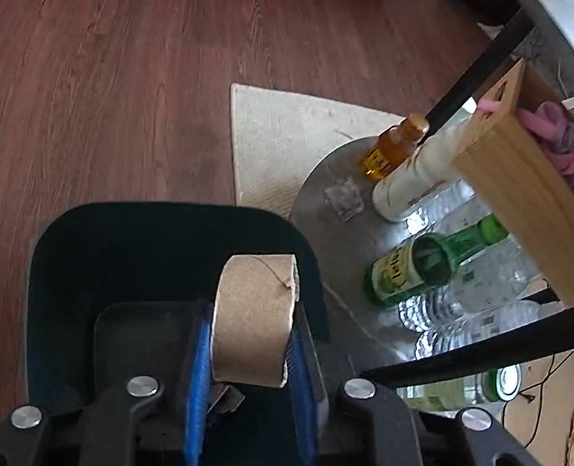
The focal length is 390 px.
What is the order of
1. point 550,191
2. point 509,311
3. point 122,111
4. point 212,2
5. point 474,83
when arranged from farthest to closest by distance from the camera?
1. point 212,2
2. point 122,111
3. point 474,83
4. point 509,311
5. point 550,191

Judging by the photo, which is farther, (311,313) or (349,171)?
(349,171)

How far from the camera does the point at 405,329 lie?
1.640ft

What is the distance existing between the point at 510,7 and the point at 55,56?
1.799 meters

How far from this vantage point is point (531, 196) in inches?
11.11

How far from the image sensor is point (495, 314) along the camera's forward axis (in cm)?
37.3

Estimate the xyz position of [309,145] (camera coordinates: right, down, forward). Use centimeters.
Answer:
(4.4, -16.5, 72.8)

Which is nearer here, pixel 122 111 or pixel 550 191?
pixel 550 191

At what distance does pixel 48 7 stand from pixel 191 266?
2.343ft

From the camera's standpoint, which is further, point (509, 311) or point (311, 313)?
point (509, 311)

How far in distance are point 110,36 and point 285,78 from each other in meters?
0.381

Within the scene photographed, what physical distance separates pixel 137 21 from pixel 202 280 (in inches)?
23.78

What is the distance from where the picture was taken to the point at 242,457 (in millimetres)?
325

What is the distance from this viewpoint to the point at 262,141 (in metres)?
0.692

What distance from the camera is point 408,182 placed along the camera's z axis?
480 millimetres

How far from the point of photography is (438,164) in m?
0.432

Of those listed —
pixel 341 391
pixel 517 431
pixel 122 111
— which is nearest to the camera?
pixel 341 391

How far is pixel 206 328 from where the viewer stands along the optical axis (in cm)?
10.6

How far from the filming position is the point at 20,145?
524mm

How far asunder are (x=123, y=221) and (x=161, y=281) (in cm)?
17.6

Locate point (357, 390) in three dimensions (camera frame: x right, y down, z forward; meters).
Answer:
(0.016, 0.035, 0.081)

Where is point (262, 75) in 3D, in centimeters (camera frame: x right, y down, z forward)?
(-4.6, -32.3, 75.9)

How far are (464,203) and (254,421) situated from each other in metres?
0.362
